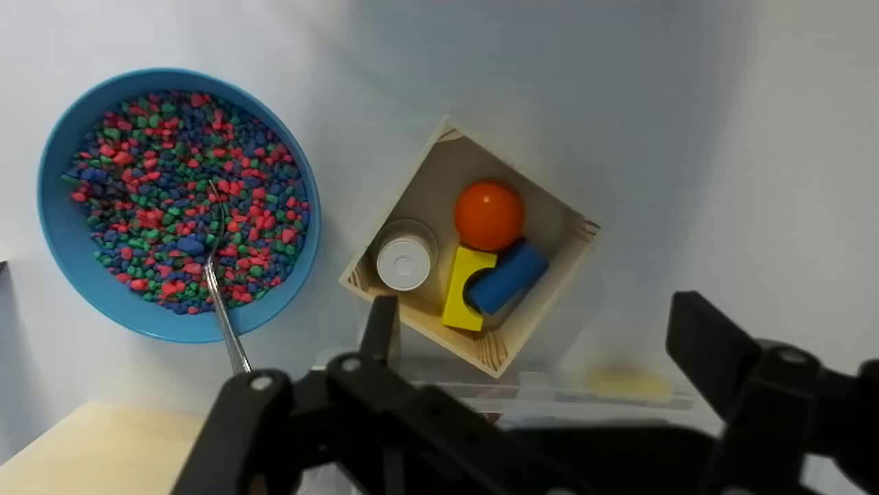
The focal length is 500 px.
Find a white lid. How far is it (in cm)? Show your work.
Location: (404, 256)
Endpoints: (376, 264), (430, 264)
Size in the image = 430 - 376 = 54 px
True size ~ 3.8 cm
Depth = focal length * true size / size in the image = 500 * 3.8 / 54 = 35.2 cm
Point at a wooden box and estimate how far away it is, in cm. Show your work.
Location: (459, 162)
Endpoints: (393, 199), (548, 310)
Size in the image = sqrt((548 - 393)**2 + (310 - 199)**2) = 191 px
True size ~ 14.1 cm
Depth = focal length * true size / size in the image = 500 * 14.1 / 191 = 36.9 cm
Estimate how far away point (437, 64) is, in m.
0.361
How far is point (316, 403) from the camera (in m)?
0.111
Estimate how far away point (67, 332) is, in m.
0.399
